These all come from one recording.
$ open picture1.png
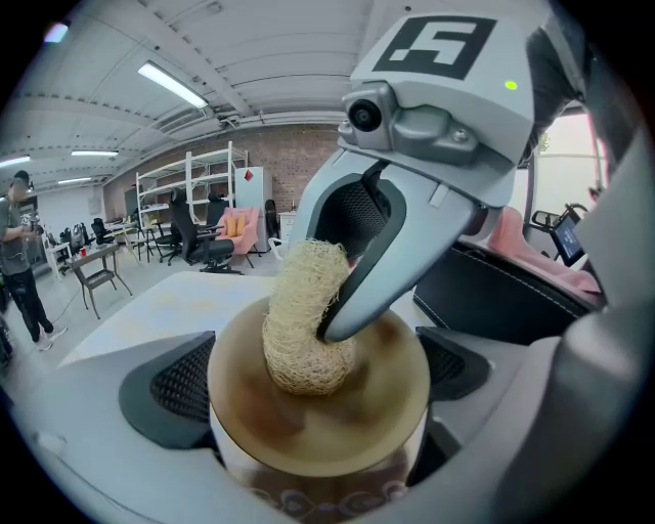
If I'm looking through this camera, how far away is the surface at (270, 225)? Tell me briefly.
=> The surface at (270, 225) appears at a camera distance of 2.75m.
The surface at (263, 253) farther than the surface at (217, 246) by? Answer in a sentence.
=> The depth of the surface at (263, 253) exceeds that of the surface at (217, 246) by 1.19m.
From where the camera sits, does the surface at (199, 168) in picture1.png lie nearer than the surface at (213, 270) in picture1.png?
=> no
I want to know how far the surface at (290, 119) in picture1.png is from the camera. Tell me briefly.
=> The surface at (290, 119) in picture1.png sits 2.21m from the camera.
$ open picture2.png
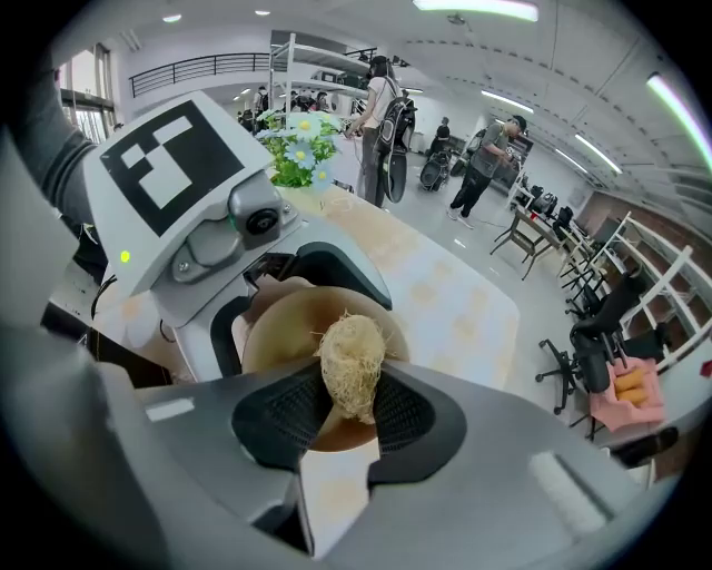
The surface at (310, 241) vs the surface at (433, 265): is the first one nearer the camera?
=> yes
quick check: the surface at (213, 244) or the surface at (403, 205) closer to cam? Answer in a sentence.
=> Of the surface at (213, 244) and the surface at (403, 205), the lower depth value goes to the surface at (213, 244).
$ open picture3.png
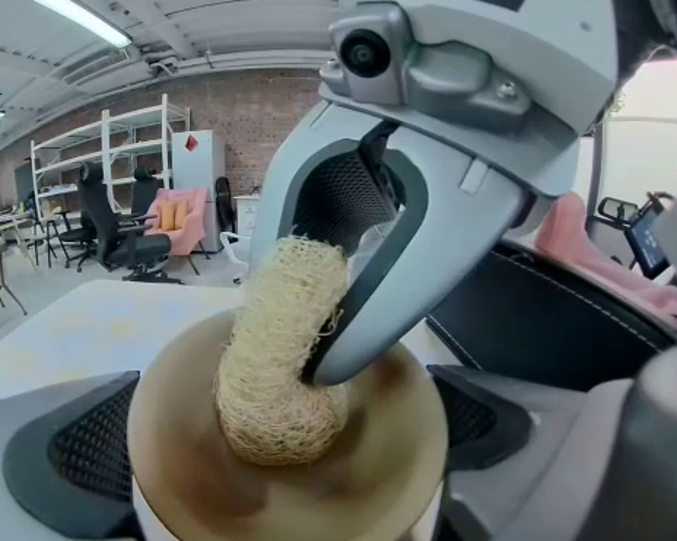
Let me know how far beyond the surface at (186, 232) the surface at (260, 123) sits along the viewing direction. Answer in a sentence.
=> Behind the surface at (186, 232), at a greater camera distance, sits the surface at (260, 123), by 0.78m.
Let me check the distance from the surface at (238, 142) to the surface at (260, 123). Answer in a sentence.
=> From the surface at (238, 142) to the surface at (260, 123) it is 0.40m.
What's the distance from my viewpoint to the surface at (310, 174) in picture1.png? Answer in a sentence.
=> The surface at (310, 174) in picture1.png appears at a camera distance of 2.82m.
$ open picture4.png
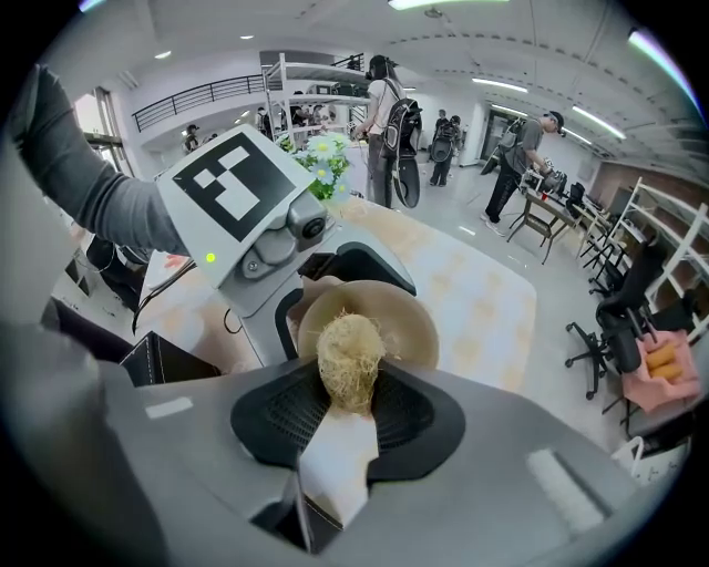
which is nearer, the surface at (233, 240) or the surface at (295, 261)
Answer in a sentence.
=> Of the surface at (295, 261) and the surface at (233, 240), the one nearer the lens is the surface at (233, 240).
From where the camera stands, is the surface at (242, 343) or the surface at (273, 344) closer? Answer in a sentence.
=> Comparing the surface at (242, 343) with the surface at (273, 344), the nearer to the camera is the surface at (273, 344).
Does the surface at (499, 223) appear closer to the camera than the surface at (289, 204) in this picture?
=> no
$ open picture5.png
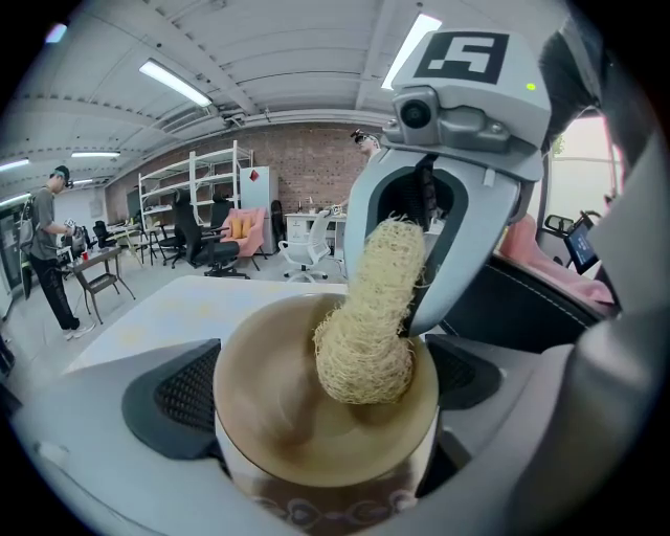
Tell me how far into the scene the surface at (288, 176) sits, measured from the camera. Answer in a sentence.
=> From the viewpoint of this photo, the surface at (288, 176) is 2.79m away.
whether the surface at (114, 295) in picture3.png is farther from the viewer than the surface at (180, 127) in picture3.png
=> no
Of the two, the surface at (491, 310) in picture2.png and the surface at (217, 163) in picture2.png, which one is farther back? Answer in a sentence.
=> Between the surface at (491, 310) in picture2.png and the surface at (217, 163) in picture2.png, the one lying at greater depth is the surface at (491, 310) in picture2.png.
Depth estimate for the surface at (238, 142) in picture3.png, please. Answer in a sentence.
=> The picture puts the surface at (238, 142) in picture3.png at a depth of 2.56m.
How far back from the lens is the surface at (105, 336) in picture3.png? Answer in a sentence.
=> Along the camera's viewing axis, the surface at (105, 336) in picture3.png is 0.13m out.
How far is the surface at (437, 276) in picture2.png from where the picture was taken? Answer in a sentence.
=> From where the picture was taken, the surface at (437, 276) in picture2.png is about 0.25m away.
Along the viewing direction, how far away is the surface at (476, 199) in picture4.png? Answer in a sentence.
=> The distance between the lens and the surface at (476, 199) in picture4.png is 2.46m.
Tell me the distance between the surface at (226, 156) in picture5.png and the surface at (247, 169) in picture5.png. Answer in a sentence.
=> The surface at (226, 156) in picture5.png and the surface at (247, 169) in picture5.png sit about 0.71m from each other.
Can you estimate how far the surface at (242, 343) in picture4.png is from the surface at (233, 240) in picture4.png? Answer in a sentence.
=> In the real scene, the surface at (233, 240) in picture4.png and the surface at (242, 343) in picture4.png are separated by 0.14m, point to point.
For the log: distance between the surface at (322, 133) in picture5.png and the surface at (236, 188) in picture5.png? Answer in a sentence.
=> The distance from the surface at (322, 133) in picture5.png to the surface at (236, 188) in picture5.png is 1.90m.
